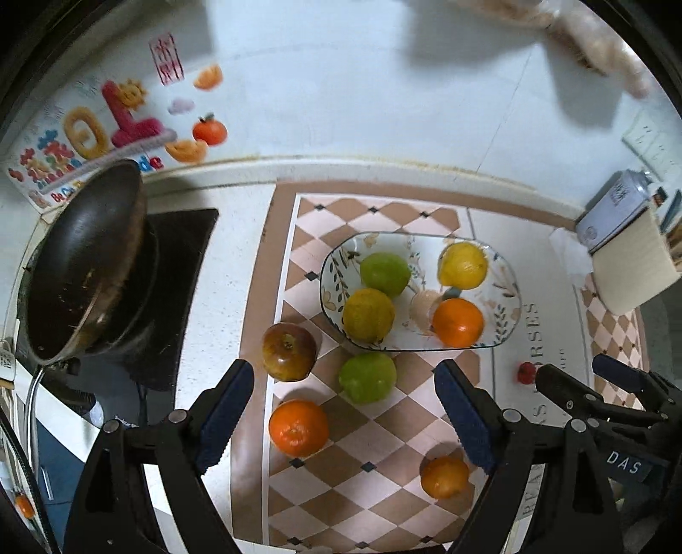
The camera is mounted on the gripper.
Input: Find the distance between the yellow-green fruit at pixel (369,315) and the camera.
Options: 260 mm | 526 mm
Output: 260 mm
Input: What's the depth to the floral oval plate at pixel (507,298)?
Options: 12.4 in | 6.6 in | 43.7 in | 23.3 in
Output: 12.4 in
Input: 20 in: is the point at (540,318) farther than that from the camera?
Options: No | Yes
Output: No
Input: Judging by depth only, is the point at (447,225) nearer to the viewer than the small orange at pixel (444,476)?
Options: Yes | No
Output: No
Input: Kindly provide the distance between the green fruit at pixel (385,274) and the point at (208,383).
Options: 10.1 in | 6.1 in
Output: 10.1 in
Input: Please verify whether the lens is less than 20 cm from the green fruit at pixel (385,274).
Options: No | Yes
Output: No
